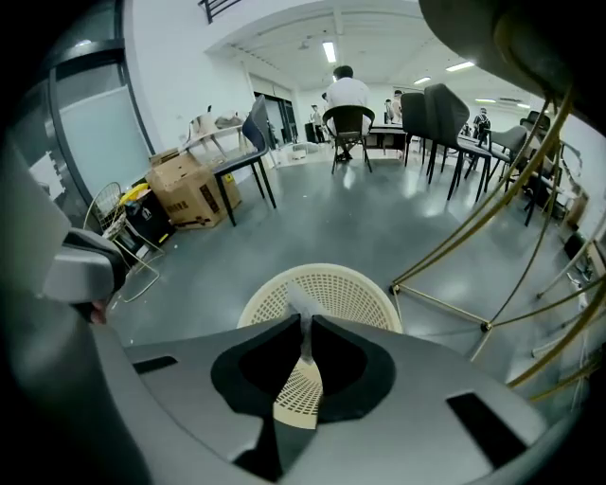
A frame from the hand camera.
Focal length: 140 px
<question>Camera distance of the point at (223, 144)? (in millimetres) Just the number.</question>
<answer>1626</answer>
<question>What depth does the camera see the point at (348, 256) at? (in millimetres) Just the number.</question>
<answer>640</answer>
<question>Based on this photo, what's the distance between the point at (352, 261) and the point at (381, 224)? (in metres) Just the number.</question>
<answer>0.327</answer>
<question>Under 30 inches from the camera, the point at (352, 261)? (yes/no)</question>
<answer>yes</answer>
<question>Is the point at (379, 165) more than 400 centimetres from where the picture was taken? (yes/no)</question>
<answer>no</answer>
